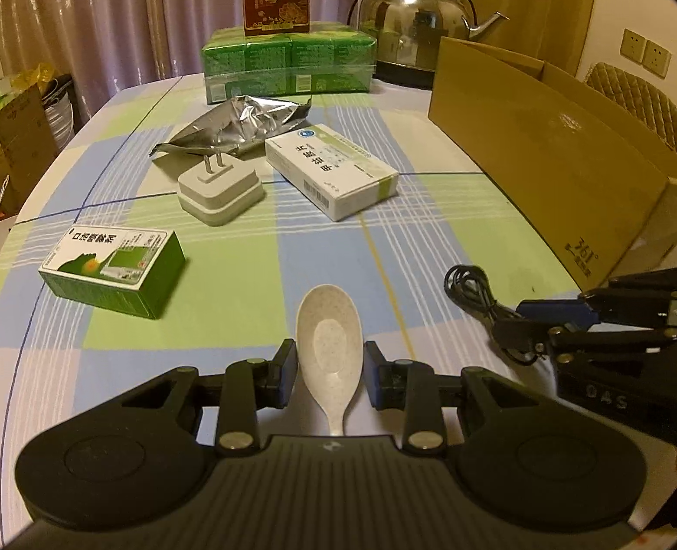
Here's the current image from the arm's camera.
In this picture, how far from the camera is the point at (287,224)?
about 25.7 cm
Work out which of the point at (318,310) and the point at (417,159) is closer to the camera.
the point at (318,310)
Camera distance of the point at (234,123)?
about 30.9 cm
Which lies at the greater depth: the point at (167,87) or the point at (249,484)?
the point at (167,87)
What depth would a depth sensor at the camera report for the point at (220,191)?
about 24.2 cm
